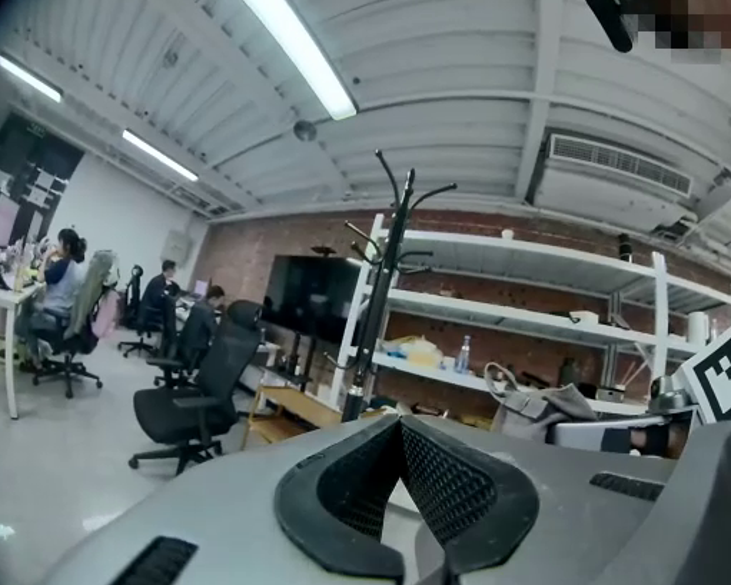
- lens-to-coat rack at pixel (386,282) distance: 65 cm
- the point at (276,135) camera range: 205 cm
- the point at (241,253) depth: 335 cm
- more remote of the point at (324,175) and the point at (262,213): the point at (262,213)
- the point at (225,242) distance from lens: 372 cm
